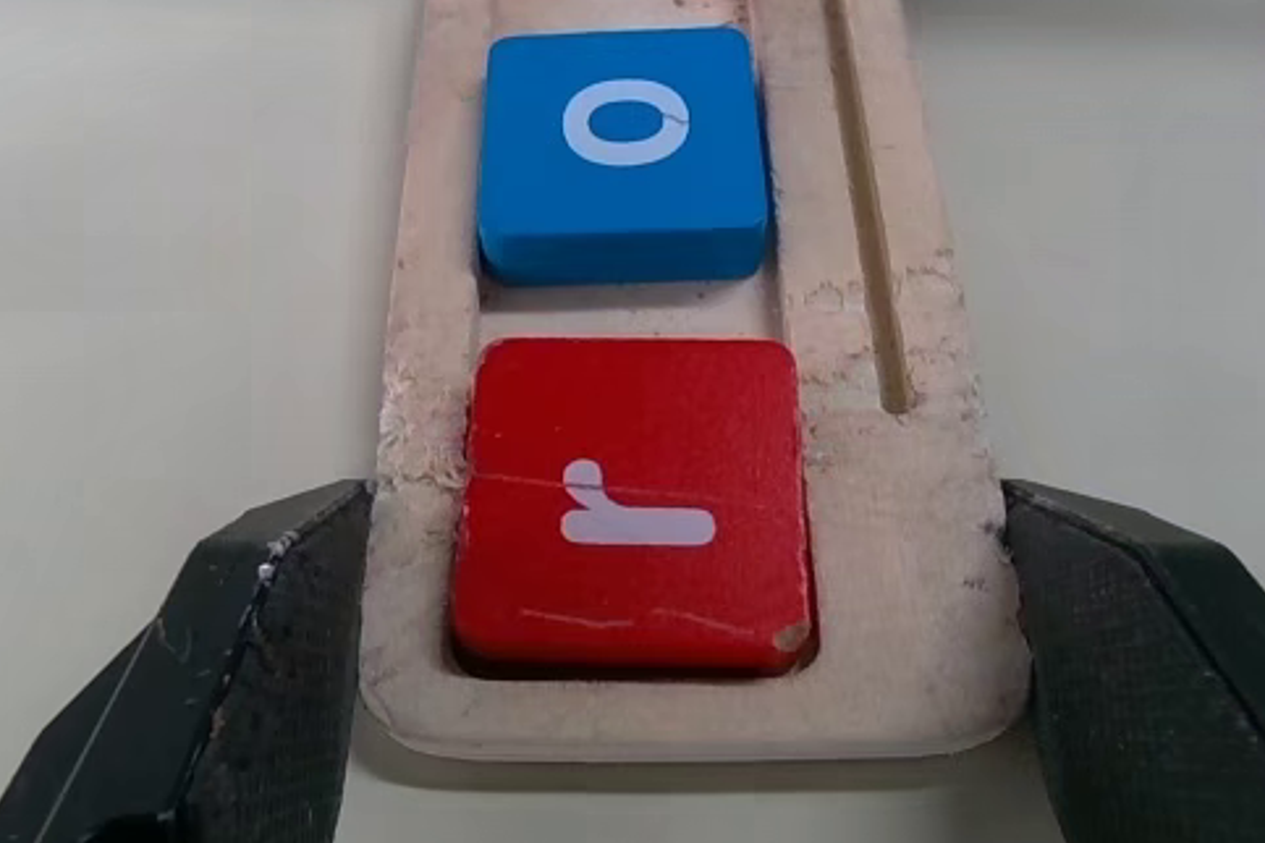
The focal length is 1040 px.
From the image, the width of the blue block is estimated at 3.1 centimetres.
